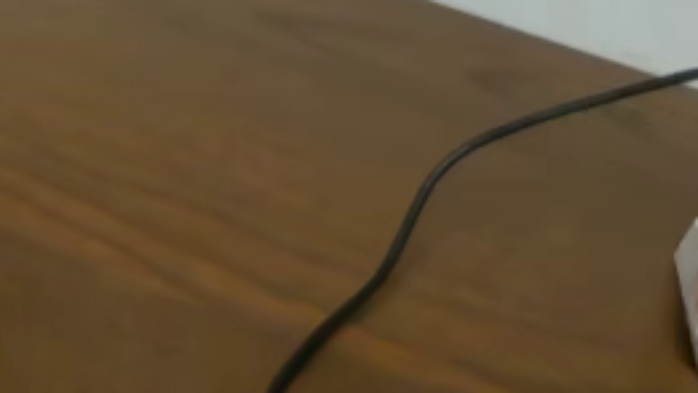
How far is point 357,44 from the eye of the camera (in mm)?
518

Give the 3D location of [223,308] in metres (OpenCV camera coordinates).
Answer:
(-0.047, 0.041, 0.329)

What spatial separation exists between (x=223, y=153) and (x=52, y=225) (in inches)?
3.59

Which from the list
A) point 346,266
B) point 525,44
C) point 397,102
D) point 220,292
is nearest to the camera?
point 220,292

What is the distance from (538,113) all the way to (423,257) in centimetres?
16.3

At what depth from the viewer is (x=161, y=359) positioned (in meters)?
0.304

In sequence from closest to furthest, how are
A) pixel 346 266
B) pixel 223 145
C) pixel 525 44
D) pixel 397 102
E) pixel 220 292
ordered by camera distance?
pixel 220 292 → pixel 346 266 → pixel 223 145 → pixel 397 102 → pixel 525 44

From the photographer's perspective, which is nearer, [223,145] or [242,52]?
[223,145]

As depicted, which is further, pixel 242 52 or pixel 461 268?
pixel 242 52

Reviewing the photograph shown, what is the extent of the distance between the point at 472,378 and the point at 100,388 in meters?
0.133

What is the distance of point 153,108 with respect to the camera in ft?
1.368

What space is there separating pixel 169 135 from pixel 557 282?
0.613 feet

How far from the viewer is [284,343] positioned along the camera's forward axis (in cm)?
32.2

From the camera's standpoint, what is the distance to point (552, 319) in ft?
1.203

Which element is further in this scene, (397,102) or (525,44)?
(525,44)

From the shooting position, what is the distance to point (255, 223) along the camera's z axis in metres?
0.370

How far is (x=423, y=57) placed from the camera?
0.525 metres

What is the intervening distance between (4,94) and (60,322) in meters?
0.143

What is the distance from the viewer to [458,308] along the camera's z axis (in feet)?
1.179

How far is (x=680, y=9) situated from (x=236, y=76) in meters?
0.319

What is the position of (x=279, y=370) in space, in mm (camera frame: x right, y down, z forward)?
(-25, 60, 313)

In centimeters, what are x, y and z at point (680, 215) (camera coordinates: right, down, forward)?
(16.9, 0.8, 45.2)

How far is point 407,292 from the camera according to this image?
360 millimetres
